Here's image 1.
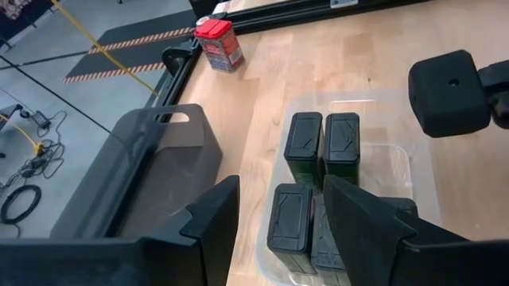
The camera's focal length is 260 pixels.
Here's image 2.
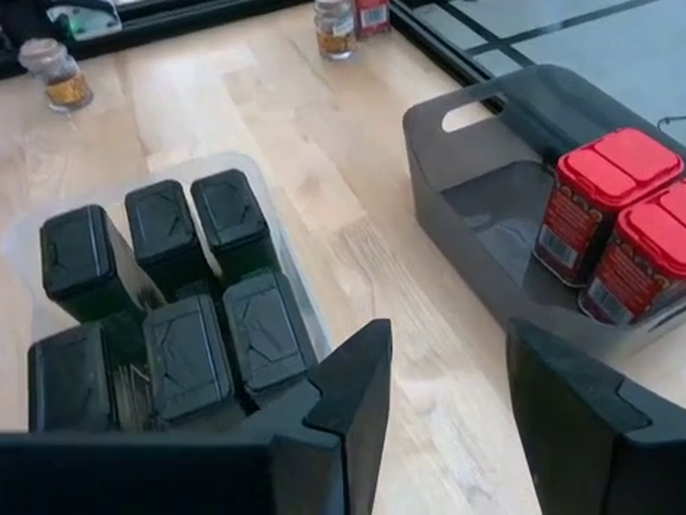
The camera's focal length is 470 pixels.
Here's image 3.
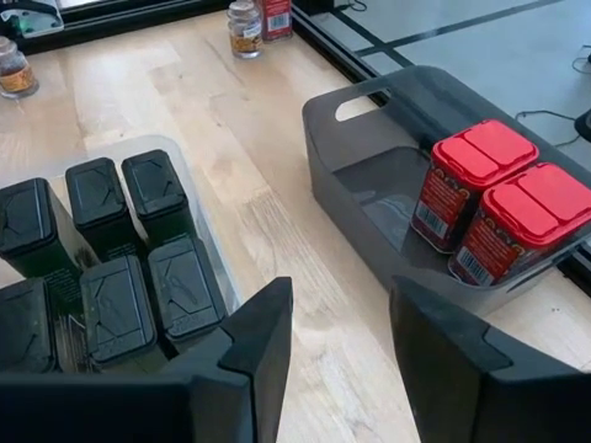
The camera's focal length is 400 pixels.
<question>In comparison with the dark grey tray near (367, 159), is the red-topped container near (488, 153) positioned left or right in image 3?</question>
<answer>Right</answer>
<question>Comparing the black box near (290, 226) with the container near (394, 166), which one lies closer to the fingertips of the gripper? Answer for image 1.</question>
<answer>The black box</answer>
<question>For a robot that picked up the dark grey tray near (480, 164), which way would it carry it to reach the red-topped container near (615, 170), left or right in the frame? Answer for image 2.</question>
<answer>Right</answer>
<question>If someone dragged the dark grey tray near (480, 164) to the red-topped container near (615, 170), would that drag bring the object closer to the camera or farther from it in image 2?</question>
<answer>Closer</answer>
